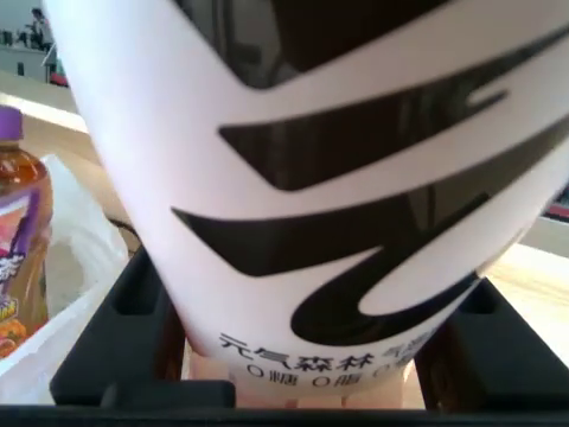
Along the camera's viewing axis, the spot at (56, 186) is 0.319 m out.
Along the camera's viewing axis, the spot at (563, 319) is 0.429 m out.
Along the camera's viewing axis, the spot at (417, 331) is 0.070 m out.
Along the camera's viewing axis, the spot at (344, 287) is 0.056 m out.
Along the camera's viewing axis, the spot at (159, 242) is 0.059 m out.
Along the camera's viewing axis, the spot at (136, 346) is 0.072 m out.
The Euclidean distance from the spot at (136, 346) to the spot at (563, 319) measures 0.492 m.
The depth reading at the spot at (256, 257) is 0.053 m.
